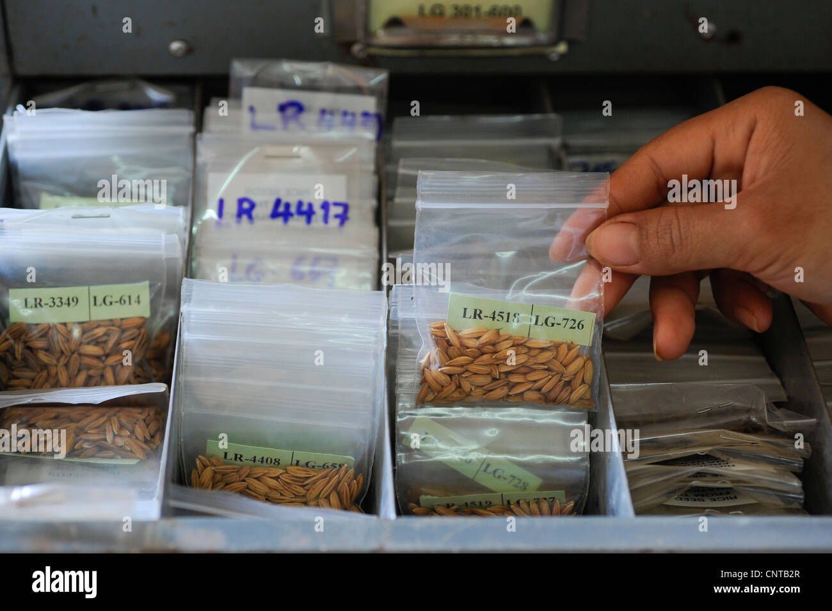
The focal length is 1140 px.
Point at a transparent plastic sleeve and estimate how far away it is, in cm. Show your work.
Pixel: (507, 288)
Opposite edges: (505, 174), (508, 402)
Size in pixels = sqrt((508 - 505)^2 + (402 - 174)^2) = 228 px
Physical size: about 8.3 cm
Depth = focal length * physical size / size in pixels = 1140 * 8.3 / 228 = 41.5 cm
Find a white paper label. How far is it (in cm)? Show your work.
Pixel: (278, 199)
Opposite edges: (208, 197), (348, 202)
Size in pixels = sqrt((348 - 208)^2 + (202 - 197)^2) = 140 px
Physical size: about 5.9 cm
Depth = focal length * physical size / size in pixels = 1140 * 5.9 / 140 = 48.0 cm
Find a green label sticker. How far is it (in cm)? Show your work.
Pixel: (521, 319)
Opposite edges: (448, 308), (592, 329)
Size in pixels = sqrt((592 - 448)^2 + (329 - 308)^2) = 146 px
Physical size: about 5.3 cm
Depth = focal length * physical size / size in pixels = 1140 * 5.3 / 146 = 41.4 cm
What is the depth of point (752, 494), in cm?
43.1
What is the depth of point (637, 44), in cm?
46.9
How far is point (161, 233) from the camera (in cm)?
44.3
